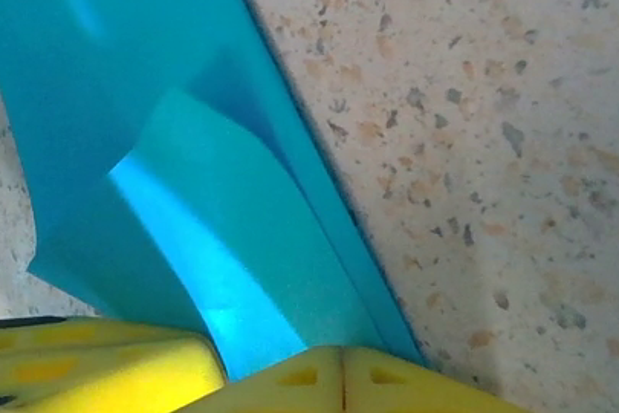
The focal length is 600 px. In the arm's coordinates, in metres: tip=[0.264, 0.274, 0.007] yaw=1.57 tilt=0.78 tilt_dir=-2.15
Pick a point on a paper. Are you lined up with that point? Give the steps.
Paper: pixel (78, 58)
Spot straight below the gripper: (356, 373)
Error right in the image ≈ -0.082 m
Error up in the image ≈ 0.056 m
Image right, in the arm's axes = (cos(yaw), sin(yaw)) = (cos(1.57), sin(1.57)) = (0.001, 1.000)
Image up, in the arm's axes = (-sin(yaw), cos(yaw)) = (-1.000, 0.001)
Move = error right · image right + error up · image up = -0.082 · (0.001, 1.000) + 0.056 · (-1.000, 0.001) = (-0.056, -0.082) m
Target = tip + move = (0.264, 0.274) + (-0.056, -0.082) = (0.208, 0.192) m
Distance to move = √((-0.056)² + (-0.082)²) = 0.099 m
Lined up (within 0.02 m)? 0.099 ≥ 0.02, so no
